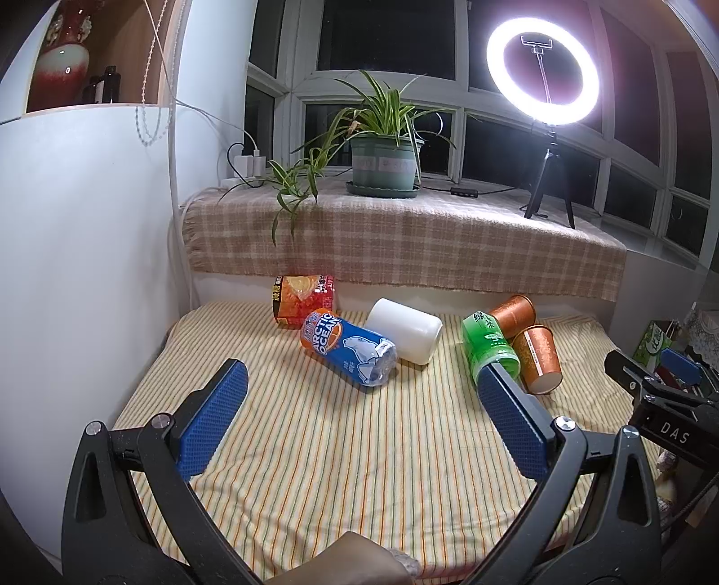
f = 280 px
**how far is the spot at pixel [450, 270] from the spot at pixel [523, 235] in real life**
15.2 centimetres.

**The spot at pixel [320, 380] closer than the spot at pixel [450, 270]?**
Yep.

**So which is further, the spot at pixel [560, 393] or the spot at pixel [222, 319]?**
The spot at pixel [222, 319].

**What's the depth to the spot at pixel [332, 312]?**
42.7 centimetres.

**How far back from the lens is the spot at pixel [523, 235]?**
42.5 centimetres.

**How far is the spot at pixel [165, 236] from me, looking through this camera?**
42.9 centimetres.

